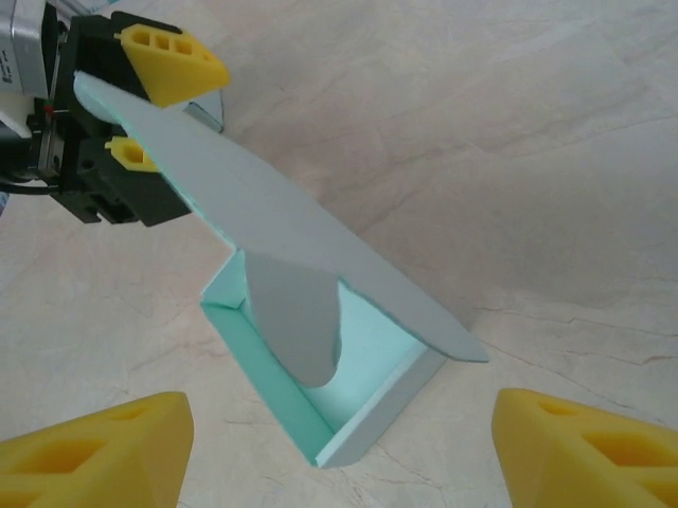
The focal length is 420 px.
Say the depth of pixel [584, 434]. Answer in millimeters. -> Roughly 68 millimeters from the viewpoint.
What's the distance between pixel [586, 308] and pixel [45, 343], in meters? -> They're about 0.516 meters apart.
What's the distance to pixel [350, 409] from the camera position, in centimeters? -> I'd say 25.6 centimeters.
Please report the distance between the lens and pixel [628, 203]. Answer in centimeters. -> It's about 21.8 centimeters away.
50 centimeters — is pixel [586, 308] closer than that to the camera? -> Yes
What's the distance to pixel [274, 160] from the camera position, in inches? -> Close to 14.3 inches.
